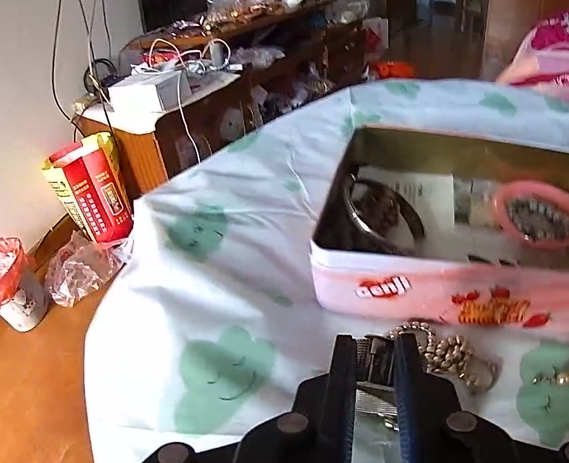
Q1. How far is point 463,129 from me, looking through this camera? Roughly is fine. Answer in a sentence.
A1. Point 463,129 lies at roughly 37 cm from the camera.

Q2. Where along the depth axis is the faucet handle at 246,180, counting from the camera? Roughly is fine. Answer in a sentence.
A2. The camera can't see the faucet handle from here.

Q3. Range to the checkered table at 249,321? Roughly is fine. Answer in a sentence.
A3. I can't see the checkered table here.

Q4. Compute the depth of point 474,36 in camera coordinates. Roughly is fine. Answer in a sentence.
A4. The estimated depth of point 474,36 from the camera is 321 cm.

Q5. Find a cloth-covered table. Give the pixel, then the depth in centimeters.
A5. 215,316, 21 cm

